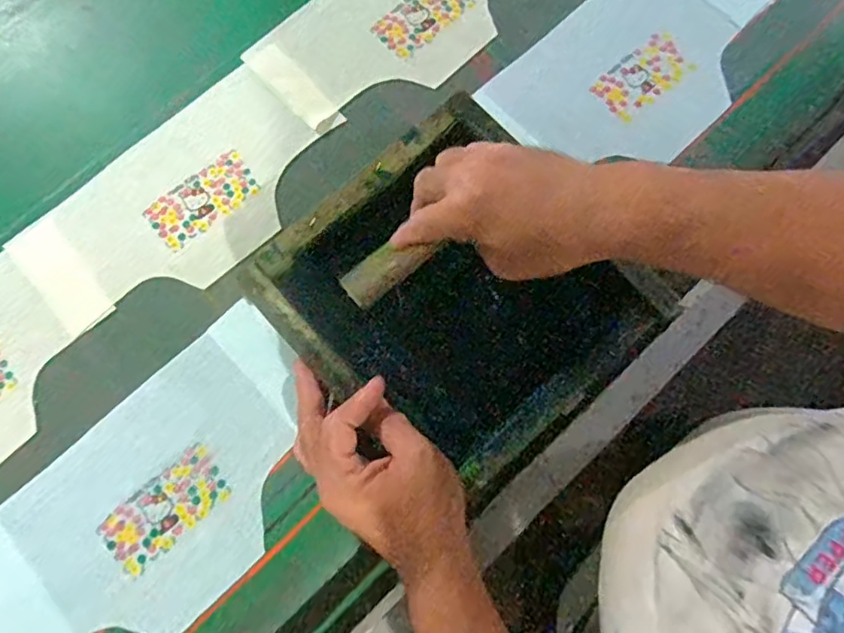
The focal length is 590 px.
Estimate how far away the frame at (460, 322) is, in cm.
46.7
